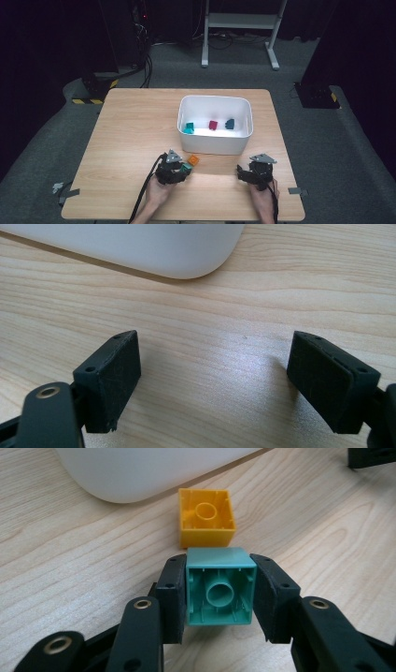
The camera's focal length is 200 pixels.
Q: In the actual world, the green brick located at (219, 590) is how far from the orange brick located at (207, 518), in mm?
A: 45mm
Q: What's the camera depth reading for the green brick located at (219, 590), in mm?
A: 93mm
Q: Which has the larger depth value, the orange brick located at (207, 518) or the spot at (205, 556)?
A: the orange brick located at (207, 518)
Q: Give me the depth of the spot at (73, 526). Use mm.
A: 128mm
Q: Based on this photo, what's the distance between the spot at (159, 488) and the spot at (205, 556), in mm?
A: 65mm
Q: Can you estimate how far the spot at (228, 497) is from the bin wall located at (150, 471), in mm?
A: 49mm
